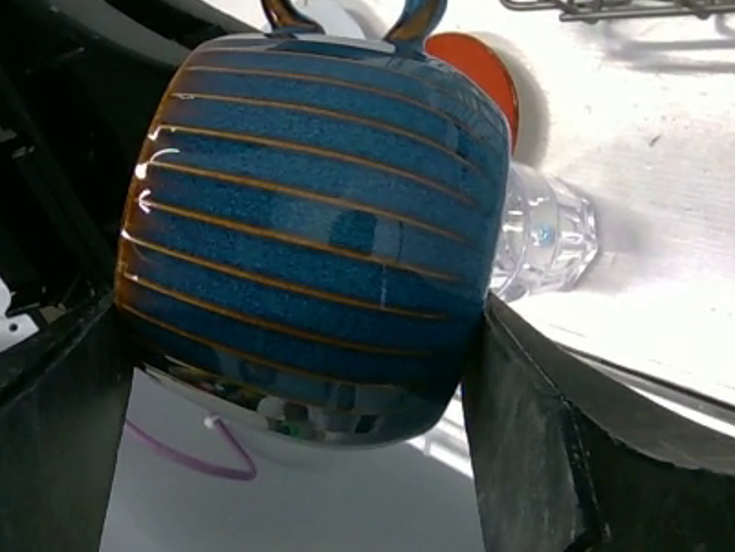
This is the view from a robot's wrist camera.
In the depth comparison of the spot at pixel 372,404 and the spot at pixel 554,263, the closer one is the spot at pixel 372,404.
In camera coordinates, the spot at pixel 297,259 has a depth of 11.4 centimetres.
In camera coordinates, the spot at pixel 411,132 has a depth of 11.7 centimetres.
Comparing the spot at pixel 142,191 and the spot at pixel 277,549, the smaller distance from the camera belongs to the spot at pixel 142,191.
